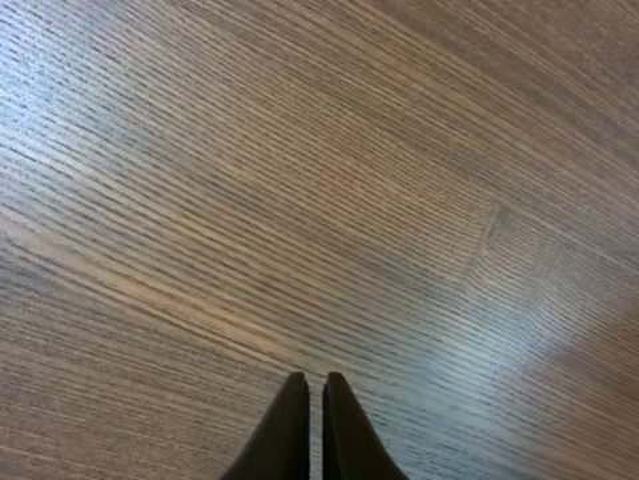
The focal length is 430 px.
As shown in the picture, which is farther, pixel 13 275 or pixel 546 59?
pixel 546 59

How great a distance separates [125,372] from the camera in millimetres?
148

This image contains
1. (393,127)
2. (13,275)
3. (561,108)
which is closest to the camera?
(13,275)

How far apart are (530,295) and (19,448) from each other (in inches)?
8.06

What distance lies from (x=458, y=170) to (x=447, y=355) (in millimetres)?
78

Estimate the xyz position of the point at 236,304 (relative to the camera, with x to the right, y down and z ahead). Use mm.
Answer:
(-30, 23, 157)

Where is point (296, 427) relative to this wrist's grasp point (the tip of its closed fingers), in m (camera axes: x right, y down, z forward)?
(-0.003, -0.004, -0.026)

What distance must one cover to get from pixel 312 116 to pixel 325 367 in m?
0.096

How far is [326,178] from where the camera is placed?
16.4 centimetres

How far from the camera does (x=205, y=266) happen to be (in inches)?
6.05

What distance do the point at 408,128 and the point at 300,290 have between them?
77 millimetres

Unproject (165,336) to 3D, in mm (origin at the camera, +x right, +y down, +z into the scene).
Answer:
(-54, 34, 151)

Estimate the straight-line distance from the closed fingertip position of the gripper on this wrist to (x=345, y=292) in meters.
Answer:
0.075

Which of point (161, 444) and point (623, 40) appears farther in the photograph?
point (623, 40)

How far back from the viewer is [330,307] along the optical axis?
167mm

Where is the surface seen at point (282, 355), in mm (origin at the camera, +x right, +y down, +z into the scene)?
(-14, 43, 163)

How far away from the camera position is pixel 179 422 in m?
0.154

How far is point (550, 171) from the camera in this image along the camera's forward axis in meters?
0.192

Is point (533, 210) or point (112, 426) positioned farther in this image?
point (533, 210)

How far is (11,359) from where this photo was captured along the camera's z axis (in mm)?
139

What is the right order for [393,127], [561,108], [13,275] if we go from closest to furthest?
[13,275] < [393,127] < [561,108]

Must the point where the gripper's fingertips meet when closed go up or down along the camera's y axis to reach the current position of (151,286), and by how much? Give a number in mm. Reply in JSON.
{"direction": "up", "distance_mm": 18}

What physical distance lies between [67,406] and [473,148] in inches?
7.09

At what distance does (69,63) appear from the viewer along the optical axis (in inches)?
5.47

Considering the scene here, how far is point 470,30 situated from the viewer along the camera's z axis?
178 millimetres

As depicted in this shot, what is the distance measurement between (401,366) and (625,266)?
0.408 feet

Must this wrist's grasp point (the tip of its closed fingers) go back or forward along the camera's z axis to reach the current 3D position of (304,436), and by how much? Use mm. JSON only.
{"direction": "back", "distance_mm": 22}
